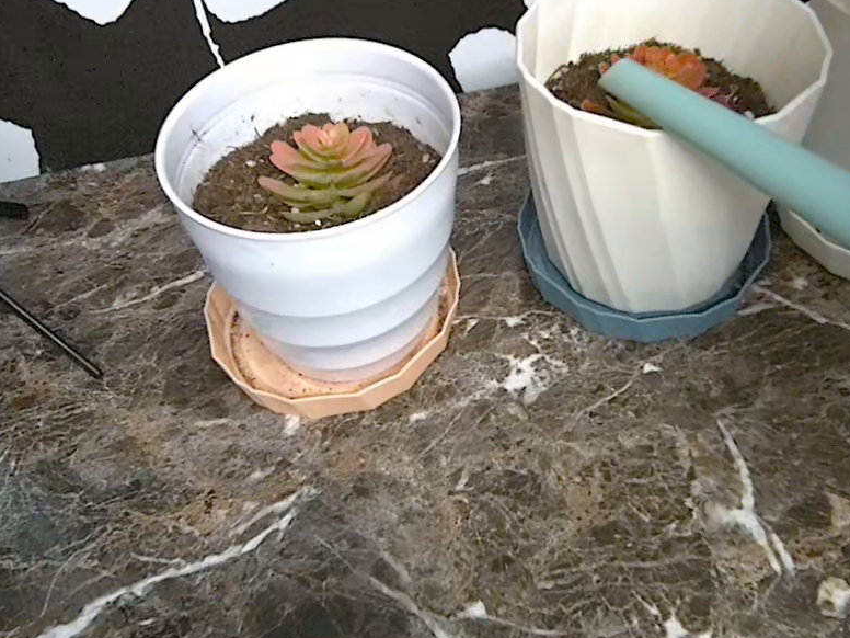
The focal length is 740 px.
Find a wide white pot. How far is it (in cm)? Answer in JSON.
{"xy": [331, 293], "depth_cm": 30.3}
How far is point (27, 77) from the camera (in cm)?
49.0
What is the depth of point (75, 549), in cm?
33.1
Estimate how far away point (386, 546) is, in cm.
32.1
